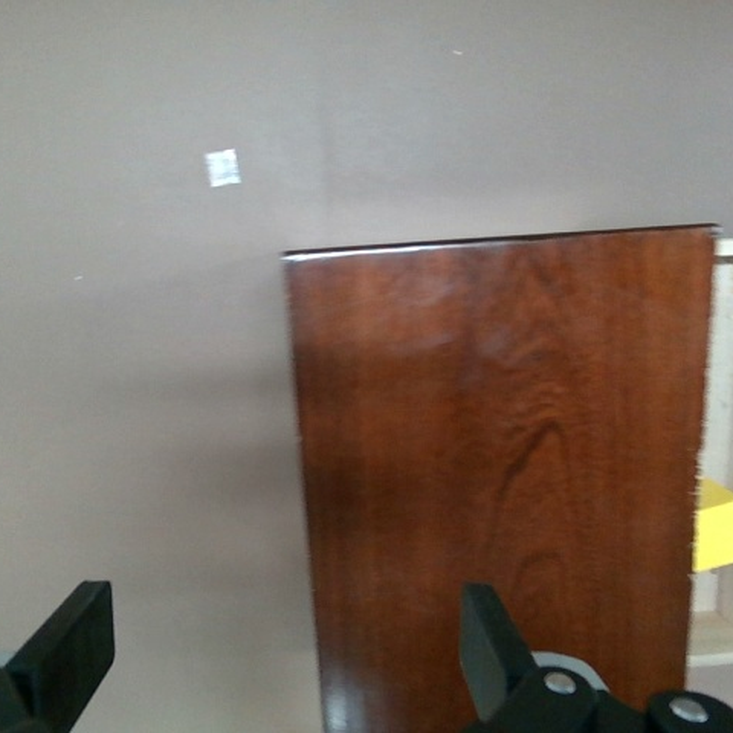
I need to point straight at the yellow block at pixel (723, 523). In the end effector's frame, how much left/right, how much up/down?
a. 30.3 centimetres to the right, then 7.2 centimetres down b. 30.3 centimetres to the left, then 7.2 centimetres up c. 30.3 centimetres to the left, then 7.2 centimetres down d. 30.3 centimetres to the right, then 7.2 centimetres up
a
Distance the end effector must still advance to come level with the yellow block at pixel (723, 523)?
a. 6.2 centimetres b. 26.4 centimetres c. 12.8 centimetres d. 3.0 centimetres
b
